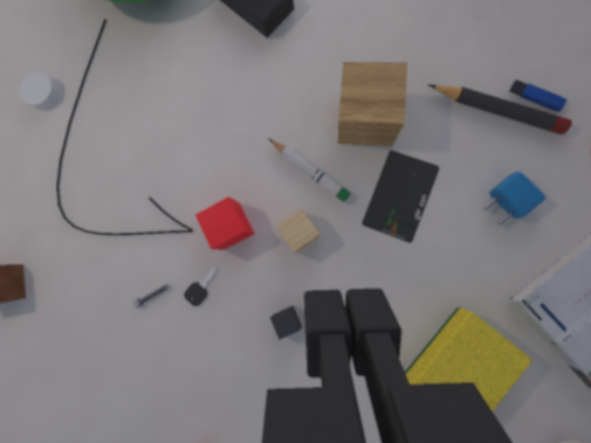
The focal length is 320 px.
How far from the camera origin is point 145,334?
1.132 feet

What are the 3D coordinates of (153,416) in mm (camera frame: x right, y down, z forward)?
(-147, 203, 334)

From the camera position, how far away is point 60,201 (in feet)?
1.226

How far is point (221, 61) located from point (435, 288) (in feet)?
1.124

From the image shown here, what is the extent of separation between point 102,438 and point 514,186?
48.7 cm

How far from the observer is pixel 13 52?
16.04 inches

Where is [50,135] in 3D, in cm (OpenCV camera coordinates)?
(-29.6, -10.5, 38.7)

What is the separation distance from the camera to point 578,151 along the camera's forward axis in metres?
0.316

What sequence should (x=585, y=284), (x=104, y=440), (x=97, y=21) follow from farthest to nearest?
1. (x=97, y=21)
2. (x=104, y=440)
3. (x=585, y=284)

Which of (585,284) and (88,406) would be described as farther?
(88,406)

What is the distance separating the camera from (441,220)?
32.3 cm

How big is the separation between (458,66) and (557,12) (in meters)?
0.115

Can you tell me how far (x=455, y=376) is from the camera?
0.277 meters

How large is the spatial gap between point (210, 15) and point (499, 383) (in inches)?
19.08

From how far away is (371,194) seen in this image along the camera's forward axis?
1.097 feet

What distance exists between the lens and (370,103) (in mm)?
286

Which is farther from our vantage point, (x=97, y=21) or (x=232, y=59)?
(x=97, y=21)
